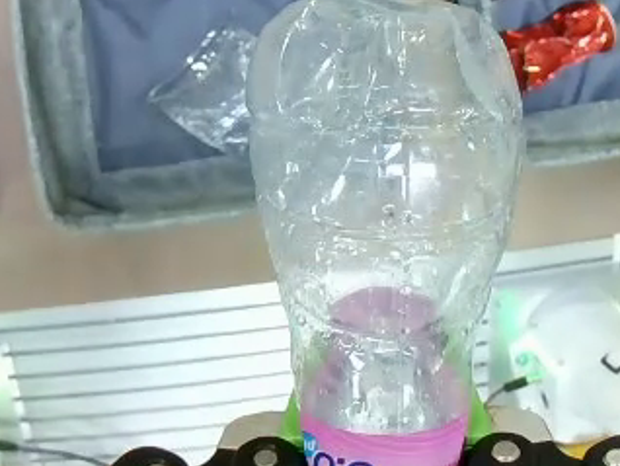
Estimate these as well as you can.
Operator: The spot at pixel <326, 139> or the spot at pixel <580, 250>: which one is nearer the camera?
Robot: spot at pixel <326, 139>
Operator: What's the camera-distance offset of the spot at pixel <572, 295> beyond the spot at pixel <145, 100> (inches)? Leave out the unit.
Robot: 9.9
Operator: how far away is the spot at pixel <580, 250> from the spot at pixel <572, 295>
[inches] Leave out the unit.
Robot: 2.3
